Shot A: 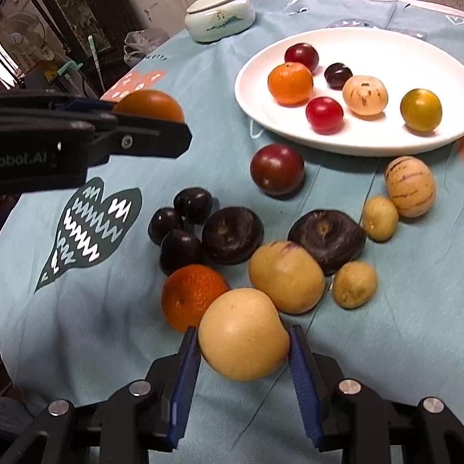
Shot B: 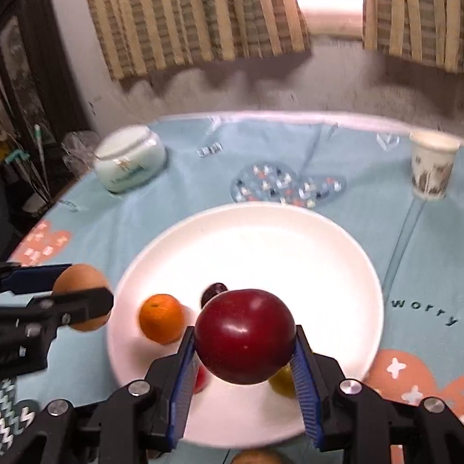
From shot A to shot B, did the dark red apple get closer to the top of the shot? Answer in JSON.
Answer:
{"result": "no"}
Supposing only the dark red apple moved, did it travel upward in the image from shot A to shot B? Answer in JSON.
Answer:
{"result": "no"}
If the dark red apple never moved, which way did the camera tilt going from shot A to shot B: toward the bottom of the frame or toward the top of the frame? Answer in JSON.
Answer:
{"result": "toward the top of the frame"}
